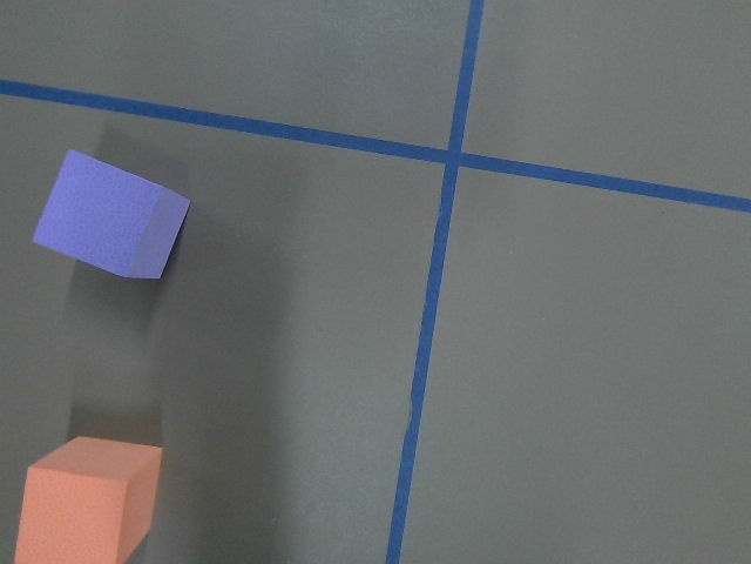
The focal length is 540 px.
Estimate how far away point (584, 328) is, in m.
0.41
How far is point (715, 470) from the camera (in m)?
0.42
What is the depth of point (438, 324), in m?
0.41
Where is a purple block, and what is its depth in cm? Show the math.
Position in the image: (108, 217)
Edges: (93, 265), (130, 174)
Size in pixels = √((130 − 93)² + (265 − 174)²) = 98 px
Physical size ≈ 5.9 cm
Distance = focal length × physical size / size in pixels = 540 × 5.9 / 98 = 32.5 cm
